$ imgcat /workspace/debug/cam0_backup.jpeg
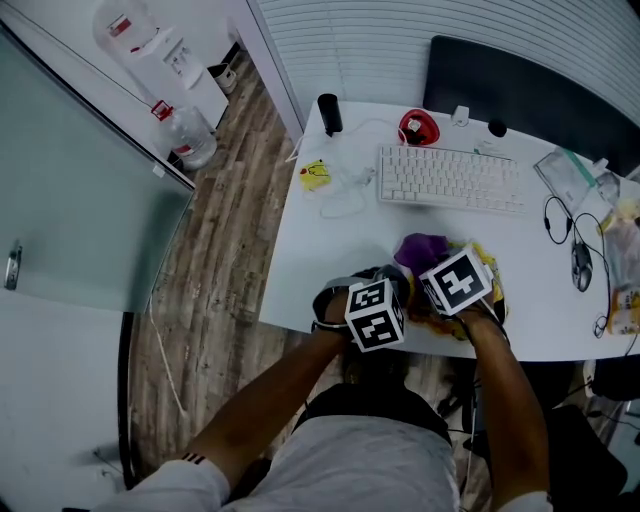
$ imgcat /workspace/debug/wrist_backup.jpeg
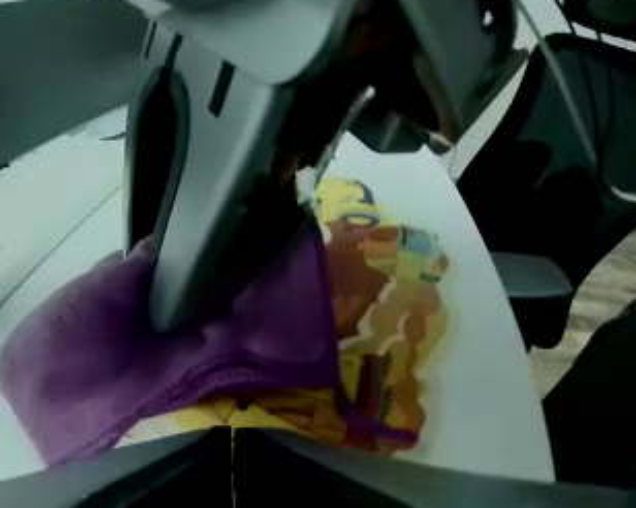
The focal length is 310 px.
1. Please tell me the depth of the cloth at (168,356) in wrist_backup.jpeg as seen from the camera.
Looks like 10.3 centimetres.
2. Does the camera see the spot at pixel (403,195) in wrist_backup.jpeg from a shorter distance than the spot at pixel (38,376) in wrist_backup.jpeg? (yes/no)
no
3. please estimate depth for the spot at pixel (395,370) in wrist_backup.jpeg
Roughly 13.3 centimetres from the viewpoint.
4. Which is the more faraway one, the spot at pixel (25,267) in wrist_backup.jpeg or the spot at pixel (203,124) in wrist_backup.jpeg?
It's the spot at pixel (25,267) in wrist_backup.jpeg.
